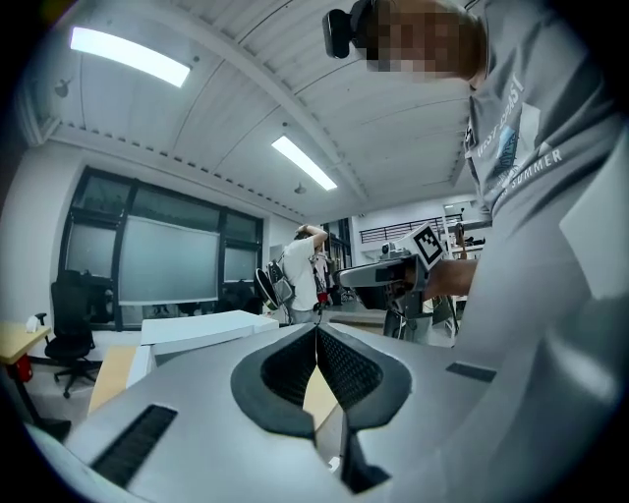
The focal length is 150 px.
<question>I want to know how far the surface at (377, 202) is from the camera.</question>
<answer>about 3.22 metres</answer>
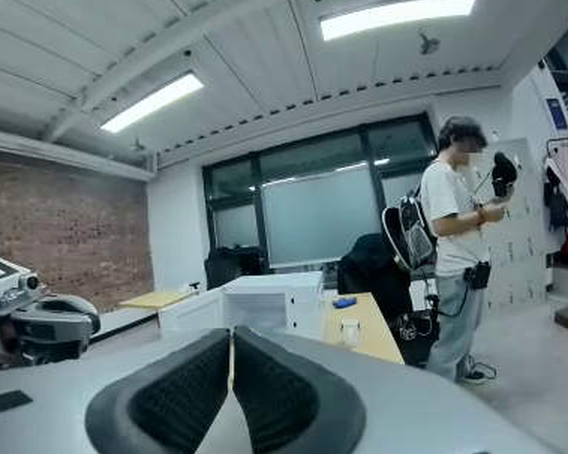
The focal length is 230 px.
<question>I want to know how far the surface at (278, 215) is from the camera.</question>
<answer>about 3.54 metres</answer>
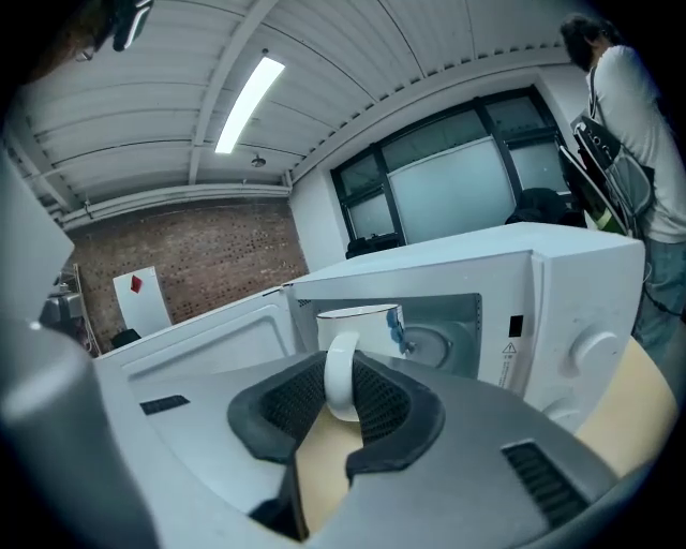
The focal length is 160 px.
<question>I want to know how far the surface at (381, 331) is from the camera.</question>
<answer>about 0.11 metres</answer>
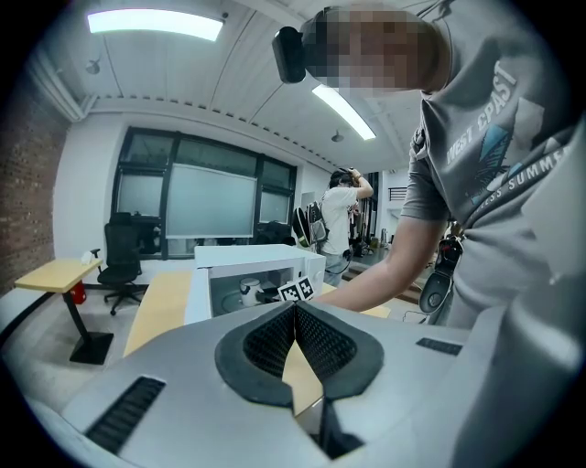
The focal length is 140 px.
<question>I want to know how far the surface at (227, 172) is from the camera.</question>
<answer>about 2.47 metres</answer>
